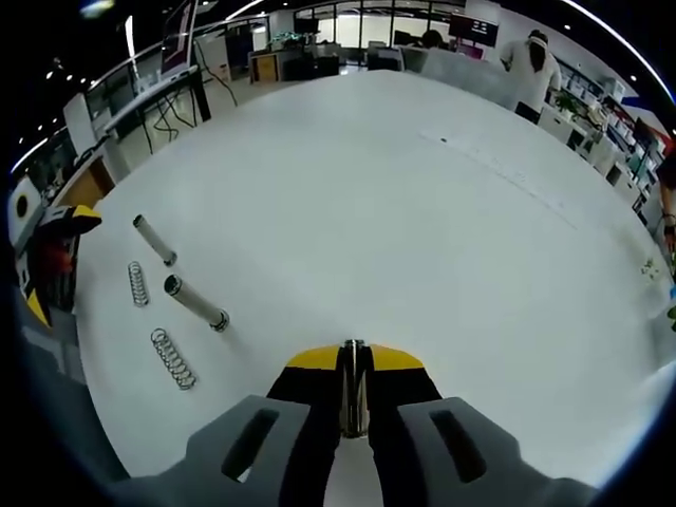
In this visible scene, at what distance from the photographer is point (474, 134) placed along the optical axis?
0.34 m

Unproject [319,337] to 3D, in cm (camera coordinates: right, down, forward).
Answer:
(-1.8, 5.7, 13.6)

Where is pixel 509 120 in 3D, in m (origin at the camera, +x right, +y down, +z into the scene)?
(0.506, -0.398, 0.475)

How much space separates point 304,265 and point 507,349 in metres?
0.17

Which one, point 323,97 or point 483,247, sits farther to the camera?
point 323,97

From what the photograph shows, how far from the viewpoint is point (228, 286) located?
156 millimetres

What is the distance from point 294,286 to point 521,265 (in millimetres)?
205

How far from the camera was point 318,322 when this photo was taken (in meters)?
0.14

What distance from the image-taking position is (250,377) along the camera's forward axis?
11.7cm

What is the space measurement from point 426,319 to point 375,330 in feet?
0.12

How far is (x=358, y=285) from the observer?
158 mm

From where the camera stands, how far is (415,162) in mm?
258

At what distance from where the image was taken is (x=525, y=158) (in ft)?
1.02

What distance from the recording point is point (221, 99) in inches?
101.53

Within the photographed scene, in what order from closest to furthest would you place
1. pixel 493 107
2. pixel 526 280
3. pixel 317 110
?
pixel 526 280, pixel 317 110, pixel 493 107

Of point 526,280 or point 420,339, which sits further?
point 526,280

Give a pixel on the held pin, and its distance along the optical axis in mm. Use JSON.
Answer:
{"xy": [354, 386], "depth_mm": 103}

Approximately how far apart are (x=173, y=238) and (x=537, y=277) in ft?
1.22
